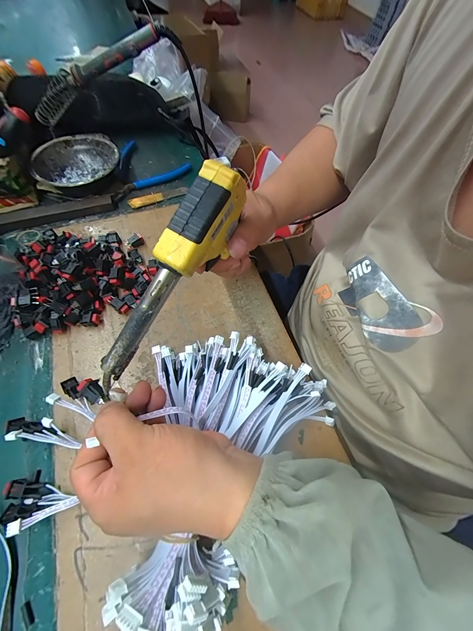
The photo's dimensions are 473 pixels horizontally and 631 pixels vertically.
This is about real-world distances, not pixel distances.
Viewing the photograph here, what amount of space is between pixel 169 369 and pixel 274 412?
0.114 meters

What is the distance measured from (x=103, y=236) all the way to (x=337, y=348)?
33.5 centimetres

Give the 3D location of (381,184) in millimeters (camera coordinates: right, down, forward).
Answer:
(129, -116, 232)

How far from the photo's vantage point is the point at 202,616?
0.535 ft

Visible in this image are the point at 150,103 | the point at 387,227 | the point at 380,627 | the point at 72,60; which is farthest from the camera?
the point at 72,60

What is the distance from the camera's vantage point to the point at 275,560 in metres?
0.142

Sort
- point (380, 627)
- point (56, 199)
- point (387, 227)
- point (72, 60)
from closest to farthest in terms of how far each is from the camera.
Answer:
1. point (380, 627)
2. point (387, 227)
3. point (56, 199)
4. point (72, 60)

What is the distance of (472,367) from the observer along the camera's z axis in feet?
0.564

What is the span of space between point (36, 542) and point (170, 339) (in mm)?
203

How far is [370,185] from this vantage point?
249mm

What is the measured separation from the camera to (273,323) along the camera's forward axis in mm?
319

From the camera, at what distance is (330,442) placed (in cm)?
25.7

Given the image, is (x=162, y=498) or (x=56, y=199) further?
(x=56, y=199)

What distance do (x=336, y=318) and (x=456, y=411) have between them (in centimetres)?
12.8

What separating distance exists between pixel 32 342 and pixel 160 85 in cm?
56.4

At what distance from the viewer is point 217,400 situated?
247 mm

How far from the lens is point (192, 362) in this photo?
27.5 centimetres

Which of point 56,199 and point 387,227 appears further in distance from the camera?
point 56,199

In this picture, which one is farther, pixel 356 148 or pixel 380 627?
pixel 356 148

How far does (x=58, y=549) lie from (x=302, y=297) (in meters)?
0.336

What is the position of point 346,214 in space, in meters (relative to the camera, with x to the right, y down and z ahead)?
(0.121, -0.111, 0.286)

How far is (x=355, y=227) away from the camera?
0.273 metres

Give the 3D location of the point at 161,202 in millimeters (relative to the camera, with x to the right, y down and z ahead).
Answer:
(-120, -180, 417)
